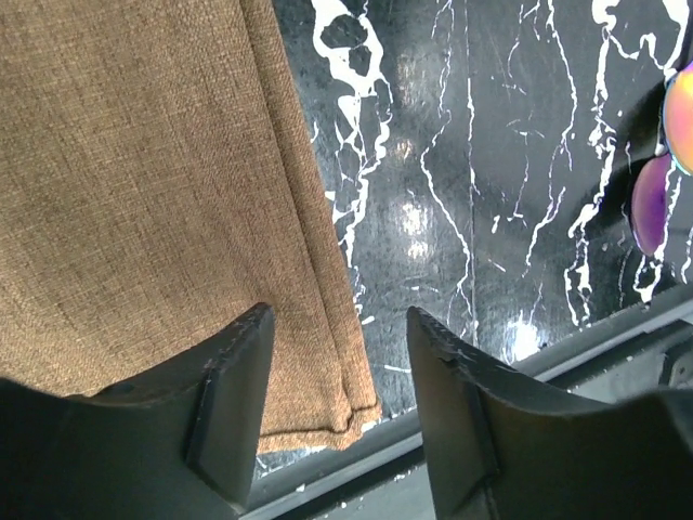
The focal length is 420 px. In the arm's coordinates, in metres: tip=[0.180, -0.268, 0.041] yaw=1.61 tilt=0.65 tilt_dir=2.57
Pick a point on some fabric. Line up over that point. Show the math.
Fabric: pixel (165, 208)
Where the gripper would land: (326, 301)
Error right in the image ≈ -0.053 m
Error up in the image ≈ 0.039 m
Image right, in the arm's axes = (cos(yaw), sin(yaw)) = (cos(1.61), sin(1.61)) = (-0.039, 0.999)
Image up, in the arm's axes = (-sin(yaw), cos(yaw)) = (-0.999, -0.039)
Move = error right · image right + error up · image up = -0.053 · (-0.039, 0.999) + 0.039 · (-0.999, -0.039) = (-0.037, -0.054) m
Target = tip + move = (0.180, -0.268) + (-0.037, -0.054) = (0.143, -0.322) m
Length of the move = √((-0.037)² + (-0.054)²) = 0.065 m
Already lined up (within 0.02 m)? 0.065 ≥ 0.02, so no
